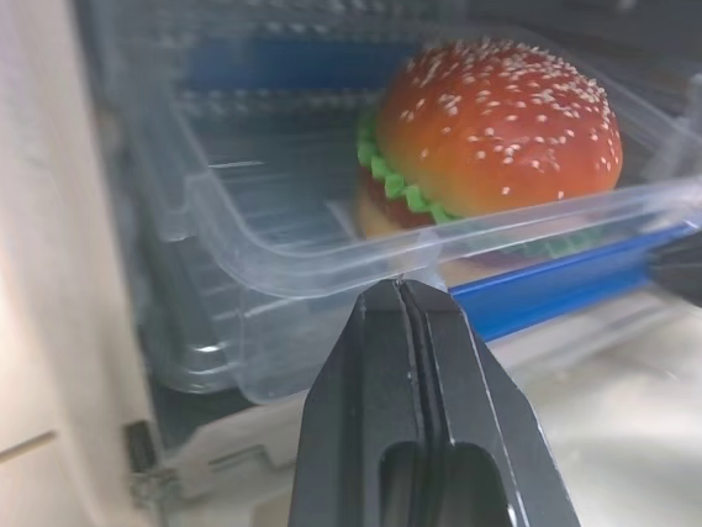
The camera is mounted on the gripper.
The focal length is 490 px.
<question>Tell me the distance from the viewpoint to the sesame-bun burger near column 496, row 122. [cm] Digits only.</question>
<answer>16.1</answer>
